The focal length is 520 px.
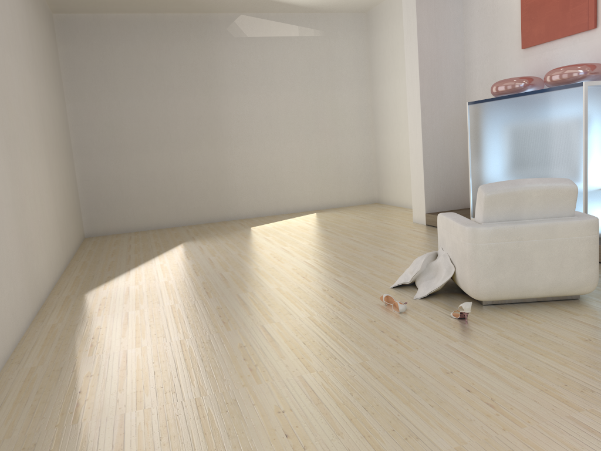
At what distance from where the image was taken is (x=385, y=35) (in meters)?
9.10

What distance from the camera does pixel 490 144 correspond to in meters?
5.74

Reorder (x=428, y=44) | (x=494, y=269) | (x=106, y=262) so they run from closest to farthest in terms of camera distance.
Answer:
(x=494, y=269) < (x=106, y=262) < (x=428, y=44)

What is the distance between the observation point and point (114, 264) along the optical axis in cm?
622

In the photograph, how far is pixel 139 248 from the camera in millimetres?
7190

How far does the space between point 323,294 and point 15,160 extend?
277 centimetres

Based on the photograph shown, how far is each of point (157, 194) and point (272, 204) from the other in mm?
2046

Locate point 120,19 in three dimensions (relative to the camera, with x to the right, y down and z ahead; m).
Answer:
(-2.94, -3.35, 8.47)

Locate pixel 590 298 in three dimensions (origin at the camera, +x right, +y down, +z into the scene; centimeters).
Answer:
(201, 51, 362)

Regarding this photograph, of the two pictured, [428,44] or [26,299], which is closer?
[26,299]

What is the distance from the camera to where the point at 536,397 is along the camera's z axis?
2346 mm

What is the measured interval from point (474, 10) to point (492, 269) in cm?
458

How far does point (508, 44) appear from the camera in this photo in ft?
20.5

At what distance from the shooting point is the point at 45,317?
13.9 ft

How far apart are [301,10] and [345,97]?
1720 millimetres

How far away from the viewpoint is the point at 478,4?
666 cm

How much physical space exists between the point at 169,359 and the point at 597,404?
2.26 m

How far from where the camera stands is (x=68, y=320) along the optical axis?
13.4 feet

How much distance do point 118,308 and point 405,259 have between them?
275 centimetres

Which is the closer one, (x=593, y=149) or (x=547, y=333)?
(x=547, y=333)

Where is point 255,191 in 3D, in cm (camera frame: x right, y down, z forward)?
(-83, -63, 948)

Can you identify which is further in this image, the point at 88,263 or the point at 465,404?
the point at 88,263

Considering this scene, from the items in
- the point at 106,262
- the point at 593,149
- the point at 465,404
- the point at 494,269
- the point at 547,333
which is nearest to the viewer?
the point at 465,404
